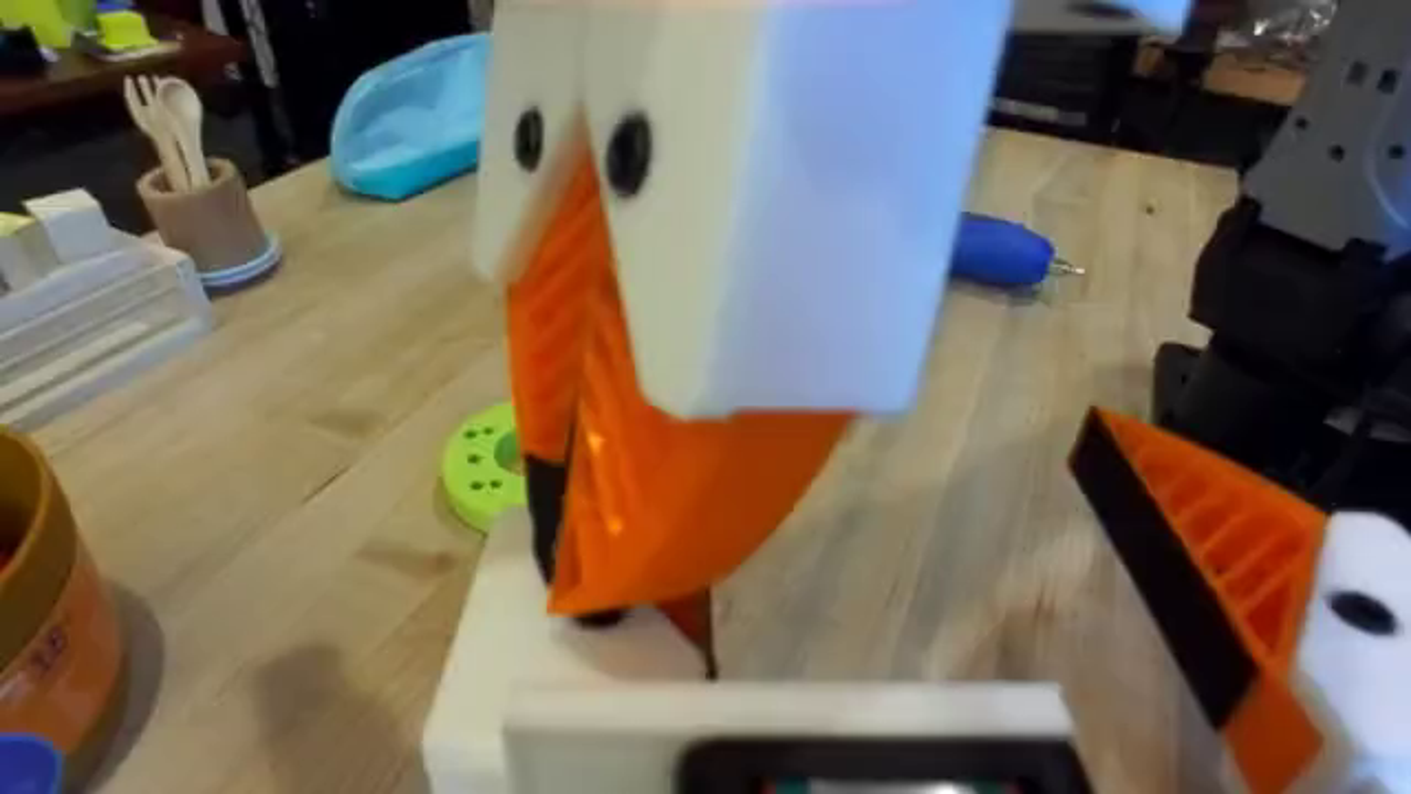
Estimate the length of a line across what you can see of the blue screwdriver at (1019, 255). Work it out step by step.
Real span ≈ 4.2 cm
Edges: (1013, 288), (1025, 227)
Apparent span = √((1025 - 1013)² + (288 - 227)²) = 62 px
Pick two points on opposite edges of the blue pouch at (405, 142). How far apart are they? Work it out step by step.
Real span ≈ 12.1 cm
Edges: (401, 200), (413, 51)
Apparent span = √((413 - 401)² + (200 - 51)²) = 149 px
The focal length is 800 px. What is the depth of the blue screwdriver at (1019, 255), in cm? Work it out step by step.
Depth = focal length · real span / apparent span = 800 · 4.2 / 62 = 54.2 cm
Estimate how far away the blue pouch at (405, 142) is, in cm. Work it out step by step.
Depth = focal length · real span / apparent span = 800 · 12.1 / 149 = 65.0 cm
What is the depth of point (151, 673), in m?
0.314
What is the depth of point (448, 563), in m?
0.363
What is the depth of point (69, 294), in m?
0.444
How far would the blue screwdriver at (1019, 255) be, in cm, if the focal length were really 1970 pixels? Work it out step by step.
Depth = focal length · real span / apparent span = 1970 · 4.2 / 62 = 133.5 cm
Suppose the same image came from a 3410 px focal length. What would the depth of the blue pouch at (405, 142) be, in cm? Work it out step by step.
Depth = focal length · real span / apparent span = 3410 · 12.1 / 149 = 276.9 cm
